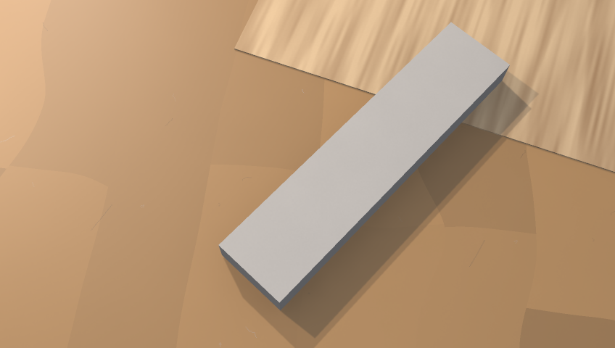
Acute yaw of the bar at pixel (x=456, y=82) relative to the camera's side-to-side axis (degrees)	47
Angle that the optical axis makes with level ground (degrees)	66
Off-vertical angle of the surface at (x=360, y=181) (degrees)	90
